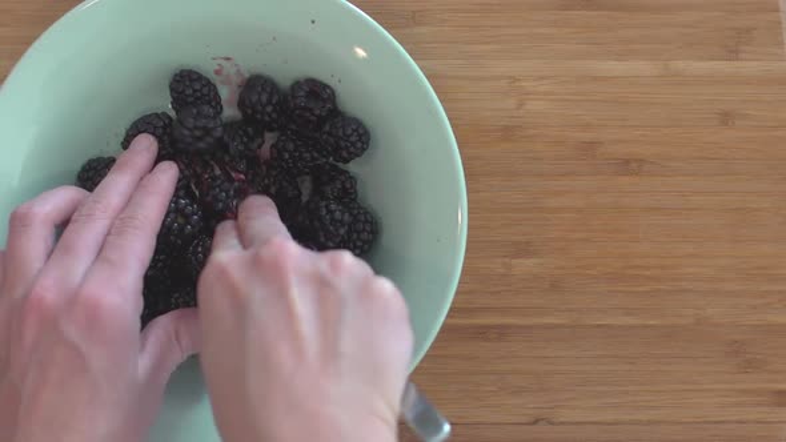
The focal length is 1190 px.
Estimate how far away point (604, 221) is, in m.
0.585
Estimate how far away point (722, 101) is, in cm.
59.4
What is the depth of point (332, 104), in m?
0.538
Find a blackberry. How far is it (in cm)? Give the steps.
Position in the image: (181, 221)
Opposite edges: (173, 254), (189, 189)
Apparent span = √((189 − 173)² + (254 − 189)²) = 67 px
True span ≈ 3.0 cm
Depth = focal length × true span ÷ apparent span = 1190 × 3.0 ÷ 67 = 53.3 cm
